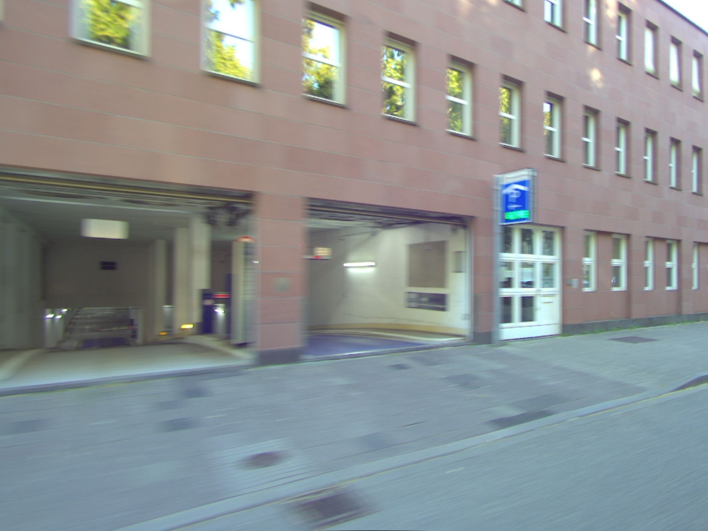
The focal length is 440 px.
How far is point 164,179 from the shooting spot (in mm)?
5986

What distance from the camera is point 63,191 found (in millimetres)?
8481

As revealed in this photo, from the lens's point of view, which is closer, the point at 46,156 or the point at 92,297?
the point at 46,156

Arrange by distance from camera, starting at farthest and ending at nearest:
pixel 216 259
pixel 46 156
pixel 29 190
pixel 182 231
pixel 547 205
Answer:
1. pixel 216 259
2. pixel 182 231
3. pixel 547 205
4. pixel 29 190
5. pixel 46 156

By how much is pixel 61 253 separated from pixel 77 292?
207 centimetres

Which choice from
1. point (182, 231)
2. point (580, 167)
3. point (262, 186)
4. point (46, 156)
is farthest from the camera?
point (182, 231)

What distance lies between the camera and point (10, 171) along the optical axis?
593 centimetres

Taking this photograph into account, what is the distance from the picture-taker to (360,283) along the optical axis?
1294 cm

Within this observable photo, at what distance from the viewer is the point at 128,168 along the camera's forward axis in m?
5.70

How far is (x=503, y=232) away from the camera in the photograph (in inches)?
478

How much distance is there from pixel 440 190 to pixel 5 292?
12.0 metres

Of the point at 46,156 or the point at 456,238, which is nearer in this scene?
the point at 46,156

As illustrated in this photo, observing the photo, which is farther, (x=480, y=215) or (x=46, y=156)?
(x=480, y=215)

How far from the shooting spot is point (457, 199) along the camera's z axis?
8.50 metres

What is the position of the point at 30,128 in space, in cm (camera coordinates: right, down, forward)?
(-366, -149, 515)

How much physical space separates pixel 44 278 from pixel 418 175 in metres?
22.4

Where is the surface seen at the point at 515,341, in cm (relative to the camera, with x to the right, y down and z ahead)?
(328, 149, 868)

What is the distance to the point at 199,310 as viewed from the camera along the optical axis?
11.1 meters

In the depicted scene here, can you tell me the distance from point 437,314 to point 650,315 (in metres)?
7.15

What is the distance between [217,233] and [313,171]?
12.0m

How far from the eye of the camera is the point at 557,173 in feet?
33.5

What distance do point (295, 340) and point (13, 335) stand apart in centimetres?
1057

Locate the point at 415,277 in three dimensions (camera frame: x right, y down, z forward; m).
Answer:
(1.53, 0.28, 10.65)
